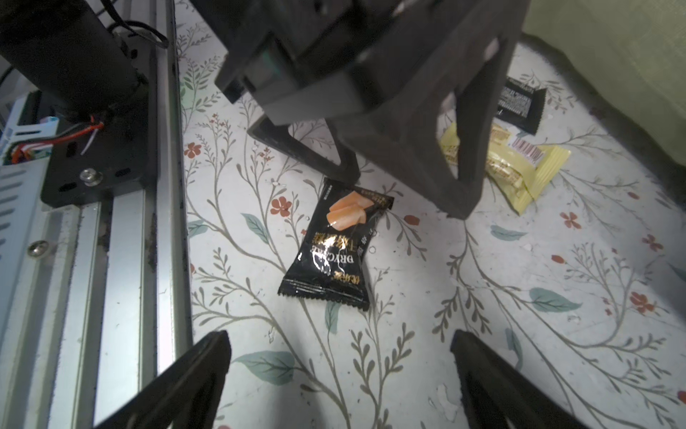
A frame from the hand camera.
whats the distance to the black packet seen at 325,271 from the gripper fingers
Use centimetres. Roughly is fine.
5cm
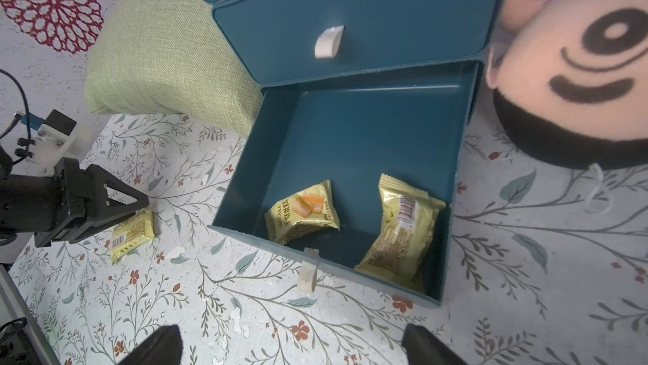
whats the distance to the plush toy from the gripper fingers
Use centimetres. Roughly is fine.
20cm
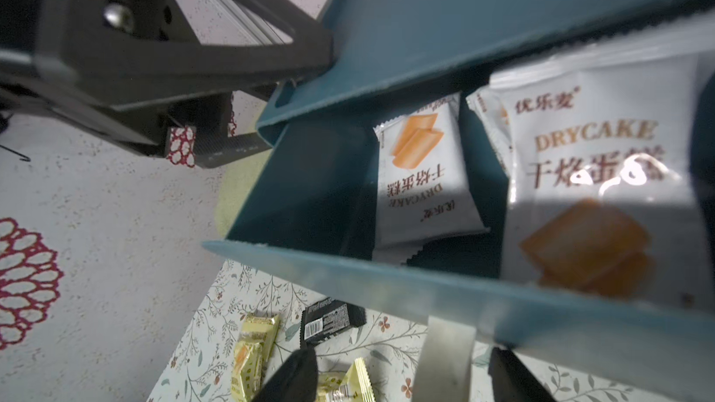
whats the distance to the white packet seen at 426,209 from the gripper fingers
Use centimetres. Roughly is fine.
6cm
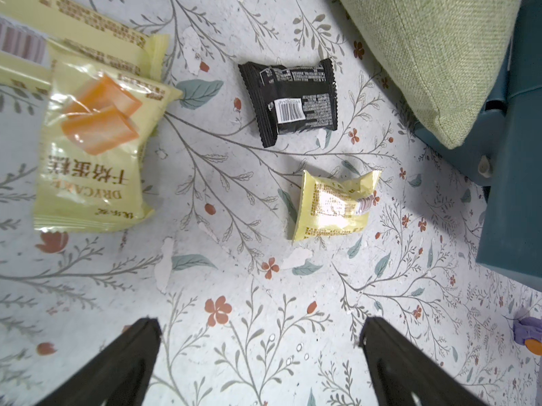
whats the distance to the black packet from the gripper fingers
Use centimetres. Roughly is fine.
14cm
